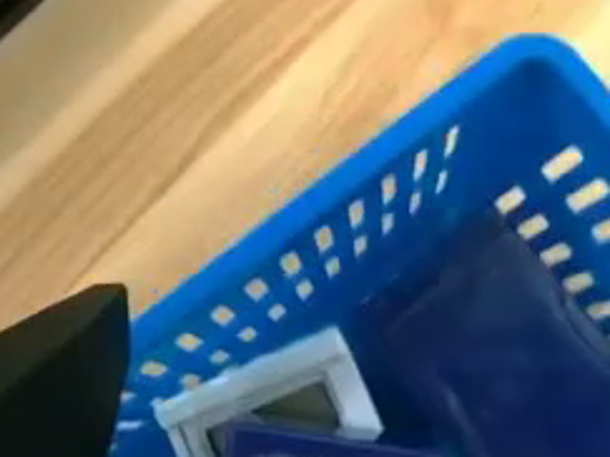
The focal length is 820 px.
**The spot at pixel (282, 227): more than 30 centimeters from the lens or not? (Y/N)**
N.

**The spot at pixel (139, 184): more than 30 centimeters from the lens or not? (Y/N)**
N.

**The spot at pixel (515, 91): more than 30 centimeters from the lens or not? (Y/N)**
N.

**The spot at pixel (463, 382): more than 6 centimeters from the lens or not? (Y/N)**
Y.

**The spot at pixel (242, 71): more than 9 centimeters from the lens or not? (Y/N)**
Y.

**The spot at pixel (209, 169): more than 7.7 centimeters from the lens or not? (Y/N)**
Y.

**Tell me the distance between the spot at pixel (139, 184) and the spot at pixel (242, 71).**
Approx. 3.4 centimeters.

